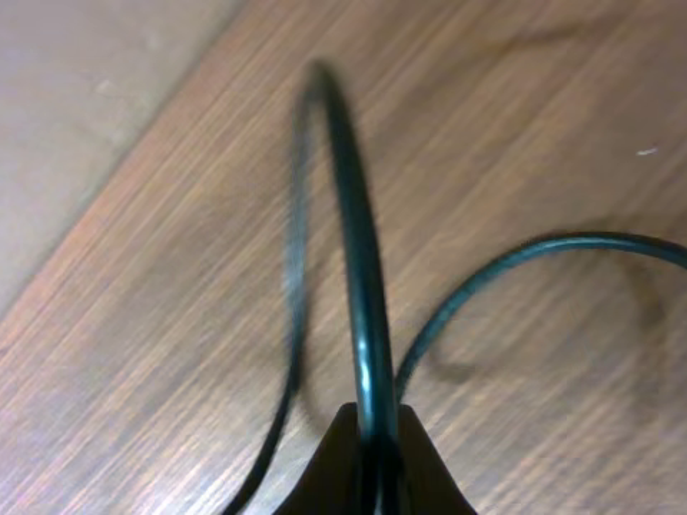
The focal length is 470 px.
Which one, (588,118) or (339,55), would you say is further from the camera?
(339,55)

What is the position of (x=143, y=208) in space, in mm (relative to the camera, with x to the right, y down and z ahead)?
(-104, -26, 251)

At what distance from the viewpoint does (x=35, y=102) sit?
10.25 inches

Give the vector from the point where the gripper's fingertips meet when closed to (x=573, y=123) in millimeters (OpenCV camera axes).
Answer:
(77, -84, 69)

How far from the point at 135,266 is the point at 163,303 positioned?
3.0cm

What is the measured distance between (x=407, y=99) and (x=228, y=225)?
10.0 centimetres

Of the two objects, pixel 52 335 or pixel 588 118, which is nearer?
pixel 588 118

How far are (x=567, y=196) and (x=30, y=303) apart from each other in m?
0.282

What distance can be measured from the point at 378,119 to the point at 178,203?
11.1 centimetres

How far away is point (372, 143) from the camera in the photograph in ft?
0.657

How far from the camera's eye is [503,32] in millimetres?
185

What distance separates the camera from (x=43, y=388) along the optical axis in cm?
25.0

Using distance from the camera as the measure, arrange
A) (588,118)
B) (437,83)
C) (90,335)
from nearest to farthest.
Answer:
(588,118) < (437,83) < (90,335)

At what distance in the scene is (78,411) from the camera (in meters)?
0.235

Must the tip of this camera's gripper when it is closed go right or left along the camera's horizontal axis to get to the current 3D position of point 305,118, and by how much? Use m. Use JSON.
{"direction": "left", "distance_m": 0.025}

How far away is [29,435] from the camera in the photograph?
9.70 inches

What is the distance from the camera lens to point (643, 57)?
0.158 m

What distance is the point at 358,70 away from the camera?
212 mm

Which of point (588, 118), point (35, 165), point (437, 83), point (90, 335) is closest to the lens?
point (588, 118)

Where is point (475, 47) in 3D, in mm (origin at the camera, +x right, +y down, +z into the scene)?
(55, -87, 189)

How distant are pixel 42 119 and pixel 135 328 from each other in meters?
0.129

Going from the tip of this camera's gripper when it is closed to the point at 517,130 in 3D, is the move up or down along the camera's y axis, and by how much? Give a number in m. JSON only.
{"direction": "up", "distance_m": 0.083}

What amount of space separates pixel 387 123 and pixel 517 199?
0.217 ft

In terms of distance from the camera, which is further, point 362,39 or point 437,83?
point 362,39

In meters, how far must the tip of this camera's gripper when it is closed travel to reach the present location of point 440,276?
0.087

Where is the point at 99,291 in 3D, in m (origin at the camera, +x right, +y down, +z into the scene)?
(-0.126, 0.017, 0.250)

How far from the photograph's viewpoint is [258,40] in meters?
0.246
